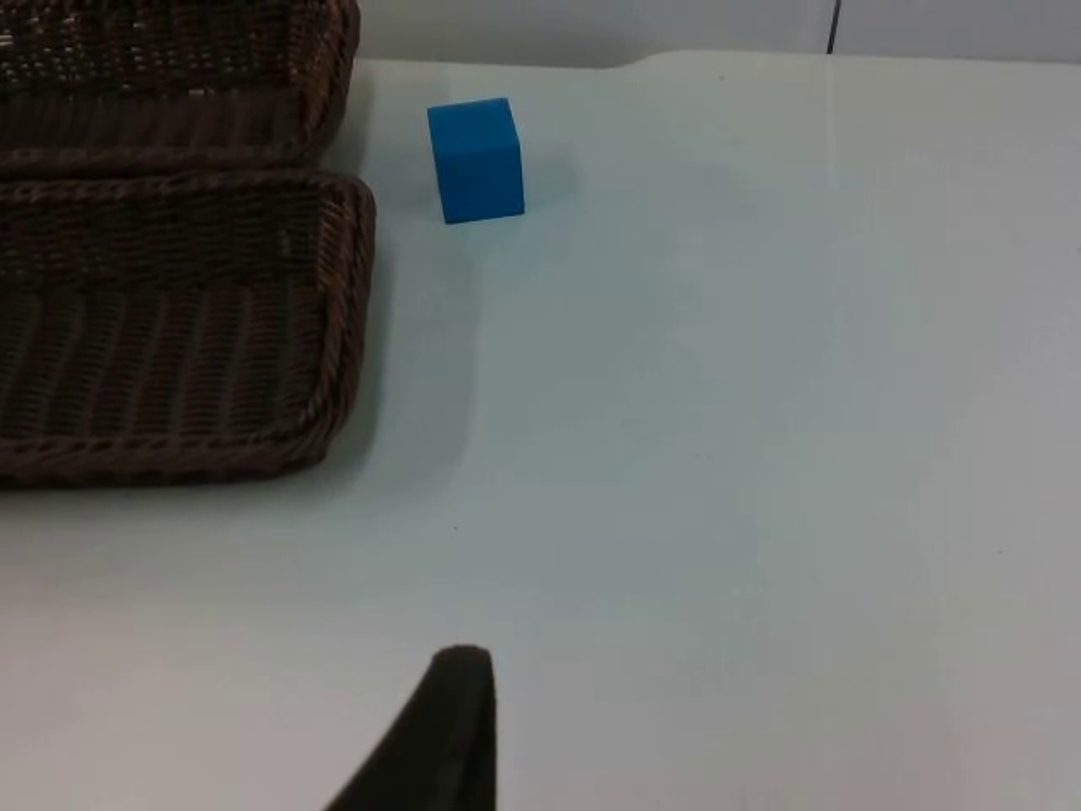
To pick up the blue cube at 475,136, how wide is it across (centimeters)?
The blue cube at 475,136 measures 4.8 centimeters across.
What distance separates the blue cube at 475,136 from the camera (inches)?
The blue cube at 475,136 appears at a camera distance of 23.2 inches.
